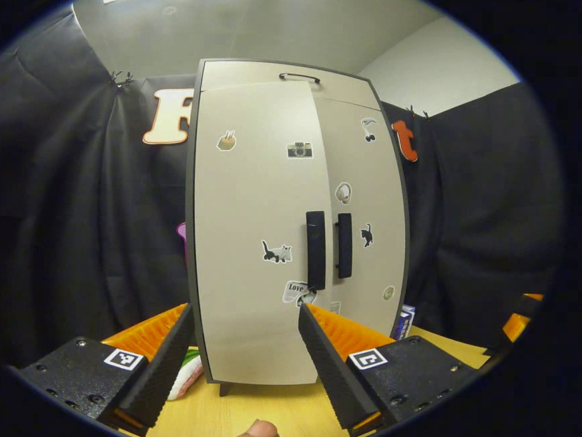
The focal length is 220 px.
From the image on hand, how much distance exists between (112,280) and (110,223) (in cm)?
22.7

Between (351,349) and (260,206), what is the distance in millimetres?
319

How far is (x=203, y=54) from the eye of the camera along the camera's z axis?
118.8 centimetres

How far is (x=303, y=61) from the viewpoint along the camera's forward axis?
58.46 inches

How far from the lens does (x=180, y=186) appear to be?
0.66 metres

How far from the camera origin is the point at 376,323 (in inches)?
18.64

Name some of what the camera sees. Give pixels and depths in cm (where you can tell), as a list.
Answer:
- shoe cabinet (287, 237): 38.3 cm
- worktop (260, 407)

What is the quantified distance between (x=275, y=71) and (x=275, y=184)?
15.26 inches

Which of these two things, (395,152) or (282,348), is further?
(395,152)

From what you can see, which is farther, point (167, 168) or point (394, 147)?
point (167, 168)

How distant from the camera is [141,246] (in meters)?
0.61

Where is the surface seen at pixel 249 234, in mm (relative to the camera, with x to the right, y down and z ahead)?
(-72, 33, 367)

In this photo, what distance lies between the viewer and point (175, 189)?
650 millimetres

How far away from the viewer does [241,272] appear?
1.178 feet

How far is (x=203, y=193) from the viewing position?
0.35 m

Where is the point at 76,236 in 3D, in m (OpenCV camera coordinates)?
(-0.617, 0.067, 0.384)

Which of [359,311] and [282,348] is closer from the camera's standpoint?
[282,348]

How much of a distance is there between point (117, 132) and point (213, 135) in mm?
557
